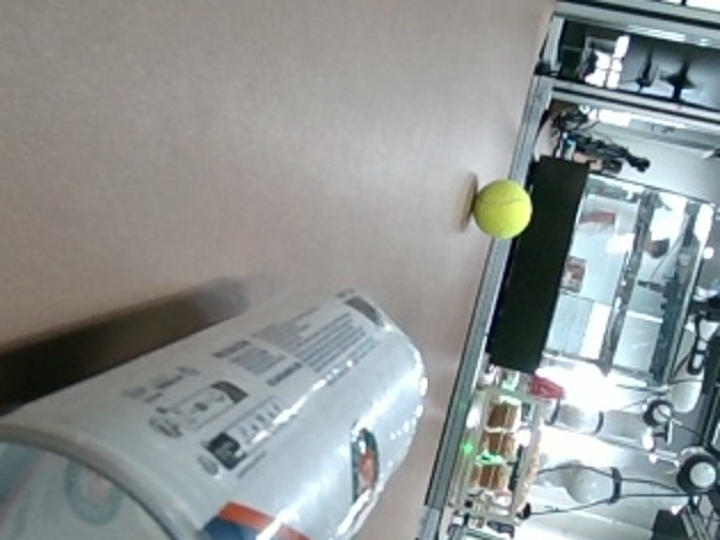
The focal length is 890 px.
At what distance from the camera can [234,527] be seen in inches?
5.95

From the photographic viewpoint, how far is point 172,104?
0.766ft

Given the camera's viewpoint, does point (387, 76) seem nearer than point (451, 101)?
Yes

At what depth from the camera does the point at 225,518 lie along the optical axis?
15.0 centimetres

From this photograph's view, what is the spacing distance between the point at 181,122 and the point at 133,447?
119 mm

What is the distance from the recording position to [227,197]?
0.286 metres

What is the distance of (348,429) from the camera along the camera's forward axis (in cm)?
22.0

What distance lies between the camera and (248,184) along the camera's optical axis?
302 millimetres

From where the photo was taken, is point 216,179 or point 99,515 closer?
point 99,515

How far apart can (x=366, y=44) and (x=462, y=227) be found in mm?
598

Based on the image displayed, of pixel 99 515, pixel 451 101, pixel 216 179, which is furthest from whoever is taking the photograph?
pixel 451 101

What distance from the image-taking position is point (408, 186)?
596 millimetres

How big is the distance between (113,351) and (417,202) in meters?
0.439

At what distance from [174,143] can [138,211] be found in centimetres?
2.3

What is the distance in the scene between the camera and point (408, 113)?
53.7cm

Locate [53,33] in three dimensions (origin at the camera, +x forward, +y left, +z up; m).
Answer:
(0.177, 0.060, 0.046)

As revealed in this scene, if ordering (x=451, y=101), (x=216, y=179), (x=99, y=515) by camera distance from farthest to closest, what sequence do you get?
(x=451, y=101)
(x=216, y=179)
(x=99, y=515)

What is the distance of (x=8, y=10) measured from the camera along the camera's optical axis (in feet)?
0.532

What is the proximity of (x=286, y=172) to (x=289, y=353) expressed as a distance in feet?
0.435

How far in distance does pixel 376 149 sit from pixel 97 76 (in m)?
0.289

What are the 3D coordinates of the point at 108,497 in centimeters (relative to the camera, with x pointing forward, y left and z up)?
(23.3, 6.7, -6.1)

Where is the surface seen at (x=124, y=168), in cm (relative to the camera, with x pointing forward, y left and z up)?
(21.7, 5.7, 2.4)
